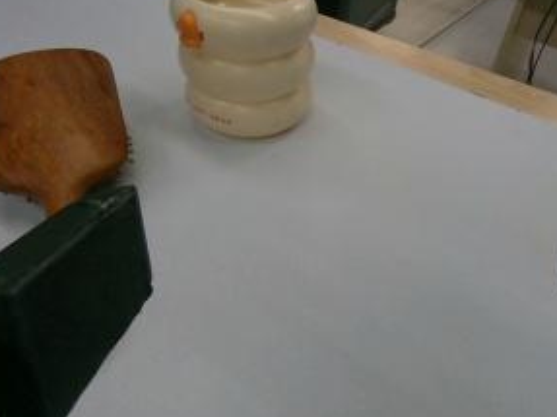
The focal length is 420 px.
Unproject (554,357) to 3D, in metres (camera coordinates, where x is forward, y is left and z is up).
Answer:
(0.207, -0.145, -0.079)

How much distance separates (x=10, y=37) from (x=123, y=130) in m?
0.26

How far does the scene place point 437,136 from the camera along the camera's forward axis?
0.34 meters

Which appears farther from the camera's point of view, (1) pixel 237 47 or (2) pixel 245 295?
(1) pixel 237 47

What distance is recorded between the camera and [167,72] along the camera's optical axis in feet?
1.35

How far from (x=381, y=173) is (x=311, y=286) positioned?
0.11 meters

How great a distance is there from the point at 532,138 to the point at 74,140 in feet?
1.15

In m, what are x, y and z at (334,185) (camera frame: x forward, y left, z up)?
(0.302, -0.041, 0.017)

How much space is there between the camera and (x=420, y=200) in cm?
29.1

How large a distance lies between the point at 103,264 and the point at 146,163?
25.5 centimetres

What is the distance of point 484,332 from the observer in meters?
0.22

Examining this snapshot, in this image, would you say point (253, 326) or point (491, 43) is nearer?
point (253, 326)

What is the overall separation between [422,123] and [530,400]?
0.775 feet

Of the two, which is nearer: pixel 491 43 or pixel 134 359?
pixel 134 359

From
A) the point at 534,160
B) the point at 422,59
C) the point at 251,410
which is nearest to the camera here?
the point at 251,410

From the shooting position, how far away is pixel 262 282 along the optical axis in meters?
0.25

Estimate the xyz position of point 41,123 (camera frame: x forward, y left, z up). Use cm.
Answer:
(27.8, 14.5, 5.3)

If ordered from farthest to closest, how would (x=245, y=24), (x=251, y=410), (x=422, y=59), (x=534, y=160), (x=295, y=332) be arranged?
(x=422, y=59) > (x=534, y=160) > (x=245, y=24) > (x=295, y=332) > (x=251, y=410)

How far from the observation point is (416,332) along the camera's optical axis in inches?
8.68

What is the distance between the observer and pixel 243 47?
281mm

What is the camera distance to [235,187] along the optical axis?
0.30m

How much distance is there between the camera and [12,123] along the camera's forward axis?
10.97 inches
